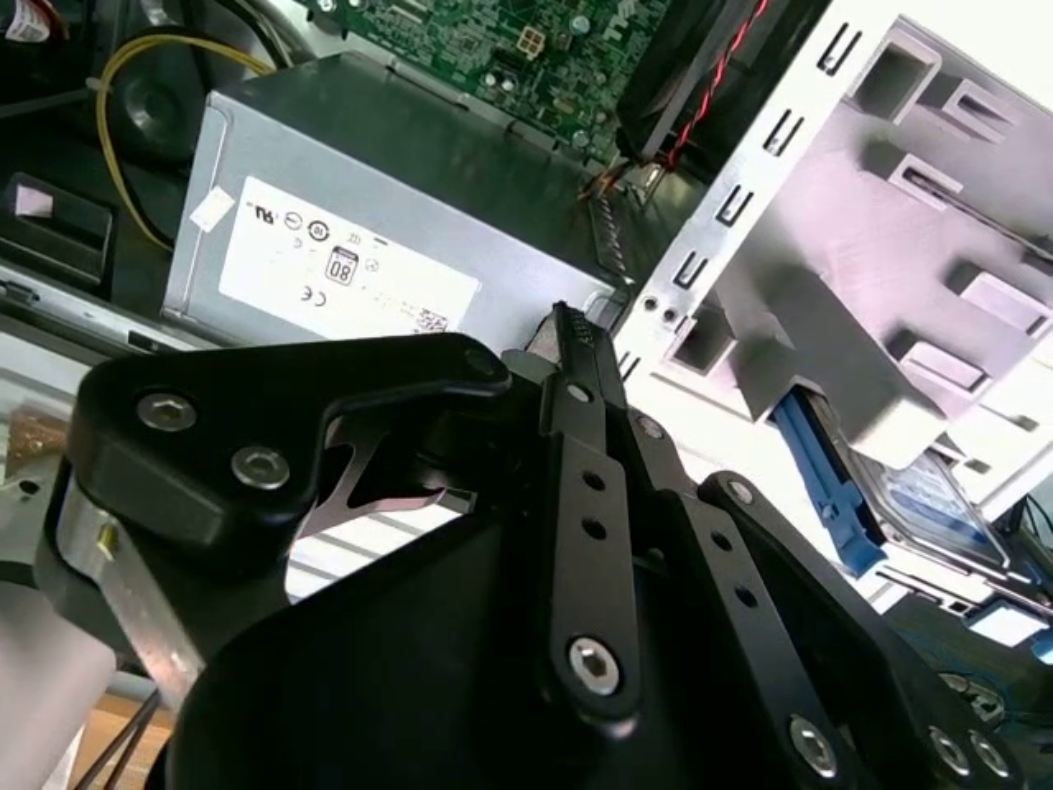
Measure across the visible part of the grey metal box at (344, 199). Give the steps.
Real span ~ 14.7 cm
Edge pixels: (187, 196), (584, 206)
Apparent span = sqrt((584 - 187)**2 + (206 - 196)**2) = 397 px
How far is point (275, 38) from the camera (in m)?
0.297
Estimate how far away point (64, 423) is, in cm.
44.2
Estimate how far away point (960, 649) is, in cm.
173.1
